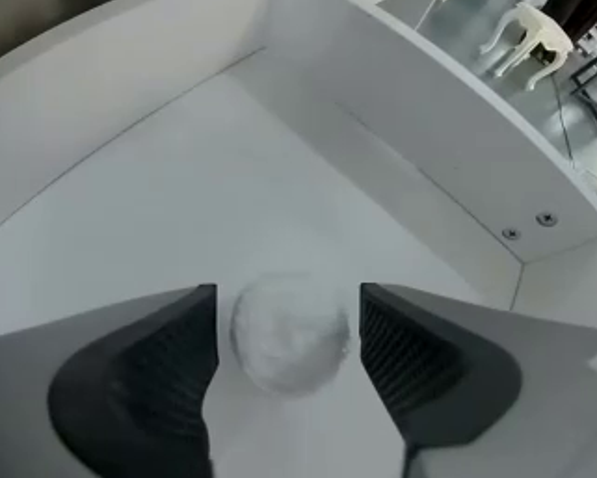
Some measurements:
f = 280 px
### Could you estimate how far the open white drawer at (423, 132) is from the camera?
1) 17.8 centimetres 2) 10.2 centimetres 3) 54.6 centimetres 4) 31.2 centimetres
1) 17.8 centimetres

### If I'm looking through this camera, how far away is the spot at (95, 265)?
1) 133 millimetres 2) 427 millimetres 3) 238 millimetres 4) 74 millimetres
1) 133 millimetres

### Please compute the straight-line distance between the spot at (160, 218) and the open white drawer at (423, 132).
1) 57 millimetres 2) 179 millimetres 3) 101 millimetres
2) 179 millimetres

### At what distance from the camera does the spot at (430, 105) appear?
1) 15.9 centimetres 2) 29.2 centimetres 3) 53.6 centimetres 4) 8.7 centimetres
1) 15.9 centimetres

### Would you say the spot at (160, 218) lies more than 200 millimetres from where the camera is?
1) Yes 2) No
2) No

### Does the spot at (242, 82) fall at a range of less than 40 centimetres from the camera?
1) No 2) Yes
2) Yes

